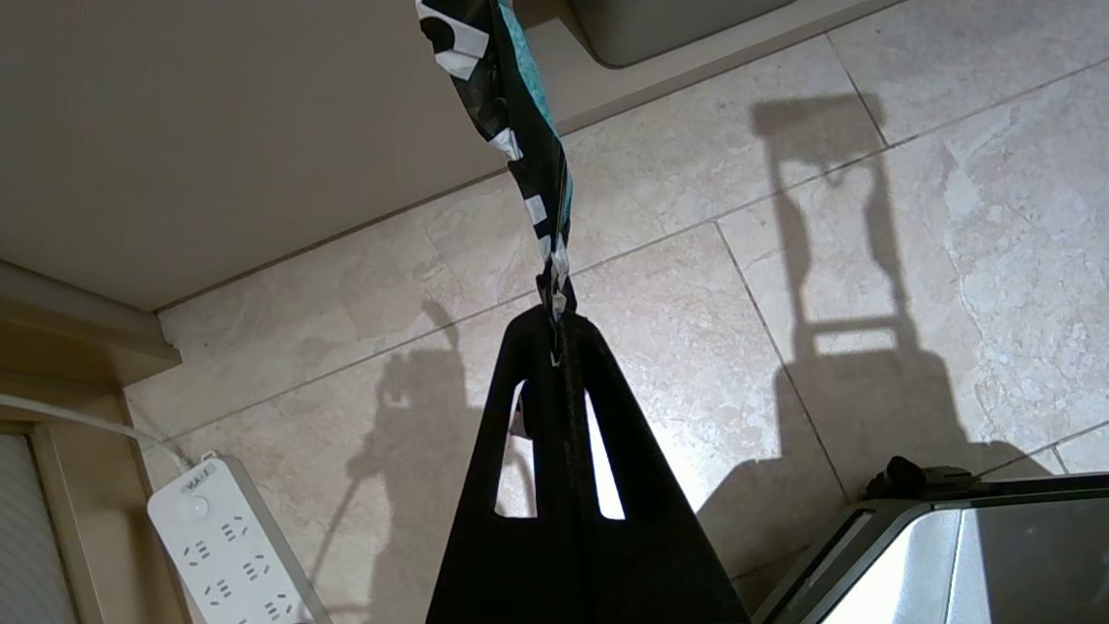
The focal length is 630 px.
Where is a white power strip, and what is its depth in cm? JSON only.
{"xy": [240, 571], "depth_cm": 56.6}
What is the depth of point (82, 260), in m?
0.48
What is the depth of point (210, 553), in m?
0.57
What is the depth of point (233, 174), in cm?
45.8
